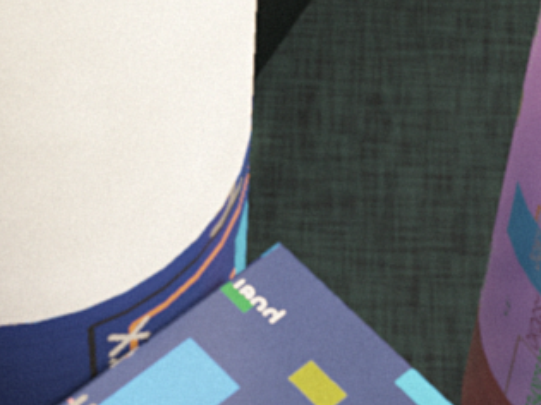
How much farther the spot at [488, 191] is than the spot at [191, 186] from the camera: 21.0 centimetres.
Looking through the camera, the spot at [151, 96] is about 31.0 centimetres away.
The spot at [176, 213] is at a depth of 34.1 centimetres.
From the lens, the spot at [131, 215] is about 33.1 centimetres away.
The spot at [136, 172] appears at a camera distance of 32.3 centimetres.
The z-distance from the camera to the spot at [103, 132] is 30.9 centimetres.
